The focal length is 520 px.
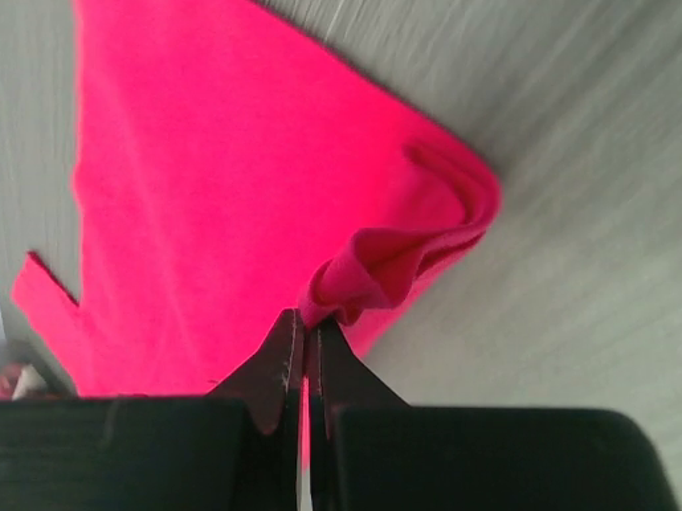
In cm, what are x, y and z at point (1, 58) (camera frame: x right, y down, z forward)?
(-26.3, -15.3, 38.8)

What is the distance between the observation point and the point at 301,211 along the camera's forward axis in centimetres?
24.3

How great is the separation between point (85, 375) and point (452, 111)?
1.792ft

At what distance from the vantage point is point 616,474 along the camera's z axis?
33 millimetres

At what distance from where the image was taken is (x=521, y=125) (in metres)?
0.17

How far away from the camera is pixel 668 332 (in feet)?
0.56

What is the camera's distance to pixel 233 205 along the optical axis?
0.27 m

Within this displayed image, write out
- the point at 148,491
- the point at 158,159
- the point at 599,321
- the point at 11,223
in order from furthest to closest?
the point at 11,223
the point at 158,159
the point at 599,321
the point at 148,491

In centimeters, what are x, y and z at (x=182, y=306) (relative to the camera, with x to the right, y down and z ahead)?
(-10.5, 3.4, 33.6)

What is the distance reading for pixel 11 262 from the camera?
61.8cm

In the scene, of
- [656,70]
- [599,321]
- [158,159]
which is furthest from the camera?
[158,159]

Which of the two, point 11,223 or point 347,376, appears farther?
point 11,223

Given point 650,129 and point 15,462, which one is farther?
point 650,129

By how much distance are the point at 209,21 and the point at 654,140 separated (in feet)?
0.60

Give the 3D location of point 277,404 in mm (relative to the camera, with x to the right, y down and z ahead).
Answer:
(-10, 23, 78)

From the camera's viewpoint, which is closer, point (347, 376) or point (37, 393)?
point (347, 376)

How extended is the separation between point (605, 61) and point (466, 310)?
0.350 feet

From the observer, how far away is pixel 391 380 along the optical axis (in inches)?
10.57

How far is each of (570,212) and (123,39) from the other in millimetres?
234

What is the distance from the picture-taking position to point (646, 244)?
0.16 metres

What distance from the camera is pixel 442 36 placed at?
174mm

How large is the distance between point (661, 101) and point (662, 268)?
51mm

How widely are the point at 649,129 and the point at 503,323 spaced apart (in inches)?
3.54
